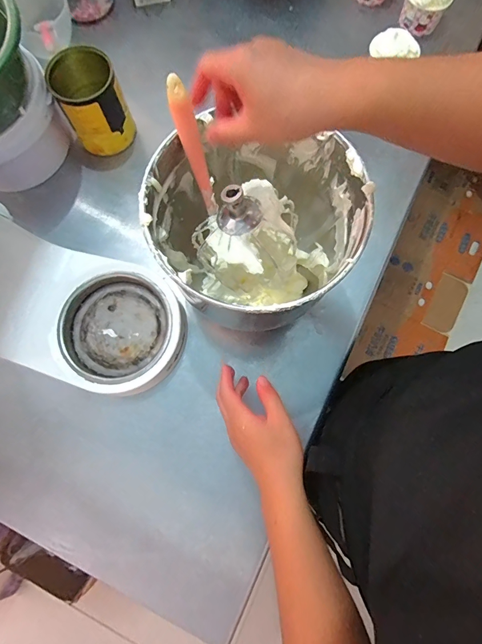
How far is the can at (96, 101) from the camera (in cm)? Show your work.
Edge pixels: (68, 47), (112, 156)
Real size ~ 18.6 cm
Size in pixels = sqrt((112 - 68)**2 + (156 - 47)**2) = 118 px
Focal length ~ 350 px
Distance from the camera = focal length * real size / size in pixels = 350 * 18.6 / 118 = 55.2 cm
